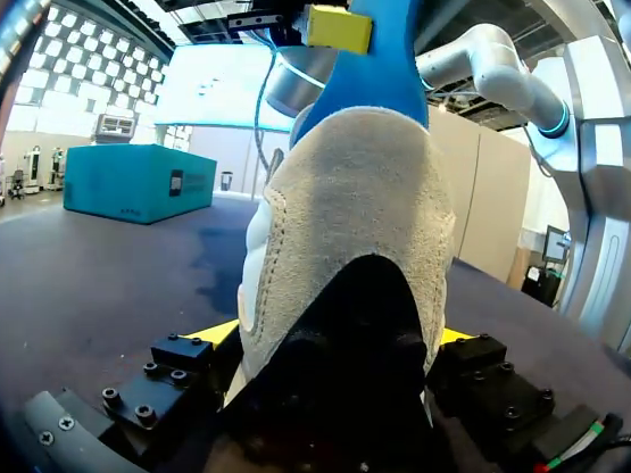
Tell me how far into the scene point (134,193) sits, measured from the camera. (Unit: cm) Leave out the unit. 33.0
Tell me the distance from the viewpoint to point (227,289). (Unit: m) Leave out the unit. 0.202
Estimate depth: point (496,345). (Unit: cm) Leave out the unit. 6.6
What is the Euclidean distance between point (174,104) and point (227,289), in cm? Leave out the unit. 169.2
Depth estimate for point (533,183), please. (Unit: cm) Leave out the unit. 193.6
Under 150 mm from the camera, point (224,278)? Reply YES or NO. NO
